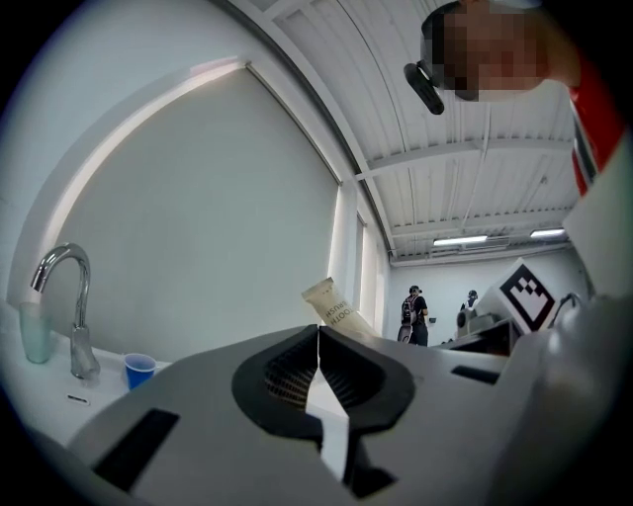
Q1. I'd like to know which is nearer the camera: pixel (395, 252) or pixel (304, 236).
A1. That's pixel (304, 236).

Q2. When you look at this picture and think about how far things are from the camera, which would you say is nearer, pixel (446, 210) or pixel (223, 288)?
A2. Pixel (223, 288) sits closer.

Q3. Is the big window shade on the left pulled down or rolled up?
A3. The big window shade is pulled down.

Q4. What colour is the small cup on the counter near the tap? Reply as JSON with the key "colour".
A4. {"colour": "blue"}

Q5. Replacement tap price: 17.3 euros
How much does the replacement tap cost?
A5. The replacement tap costs 17.3 euros.

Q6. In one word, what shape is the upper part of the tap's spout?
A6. Curved

Q7. State how much farther from the camera pixel (238, 154) is than the packet at (334, 312).
A7. Around 50.8 cm, I think.

